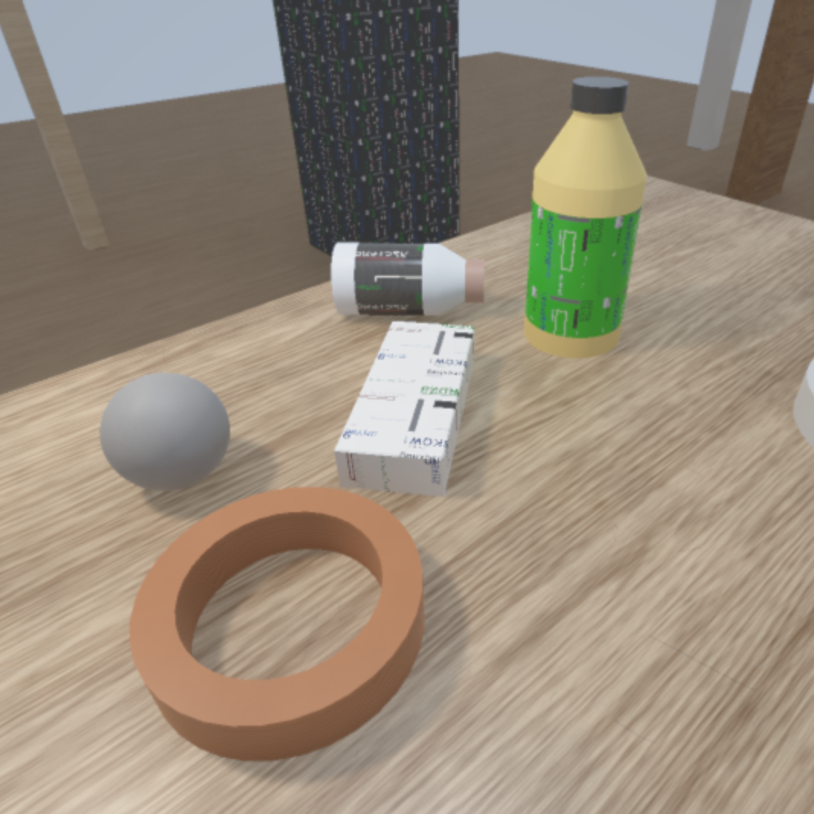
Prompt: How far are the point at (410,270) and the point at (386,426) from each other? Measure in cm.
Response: approximately 14.6 centimeters

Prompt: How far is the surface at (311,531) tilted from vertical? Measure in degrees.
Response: approximately 0°

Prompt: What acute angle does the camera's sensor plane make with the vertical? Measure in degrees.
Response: approximately 37°

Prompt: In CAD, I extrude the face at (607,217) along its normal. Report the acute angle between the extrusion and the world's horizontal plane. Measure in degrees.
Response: approximately 1°

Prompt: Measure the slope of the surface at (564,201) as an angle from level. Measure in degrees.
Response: approximately 90°

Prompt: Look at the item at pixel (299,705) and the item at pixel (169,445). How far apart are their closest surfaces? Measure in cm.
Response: approximately 3.2 centimeters

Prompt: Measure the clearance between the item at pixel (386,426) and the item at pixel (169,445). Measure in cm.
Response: approximately 5.4 centimeters

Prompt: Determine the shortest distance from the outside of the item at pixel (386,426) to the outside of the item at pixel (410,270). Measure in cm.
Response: approximately 3.4 centimeters

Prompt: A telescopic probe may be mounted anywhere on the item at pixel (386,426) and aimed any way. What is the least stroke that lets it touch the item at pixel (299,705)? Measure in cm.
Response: approximately 2.4 centimeters

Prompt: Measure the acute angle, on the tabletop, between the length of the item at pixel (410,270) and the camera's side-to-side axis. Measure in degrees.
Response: approximately 6°

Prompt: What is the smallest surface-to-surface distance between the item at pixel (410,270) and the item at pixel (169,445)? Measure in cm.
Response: approximately 13.1 centimeters

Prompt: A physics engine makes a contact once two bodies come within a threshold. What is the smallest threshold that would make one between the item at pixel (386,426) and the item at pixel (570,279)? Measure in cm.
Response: approximately 4.3 centimeters

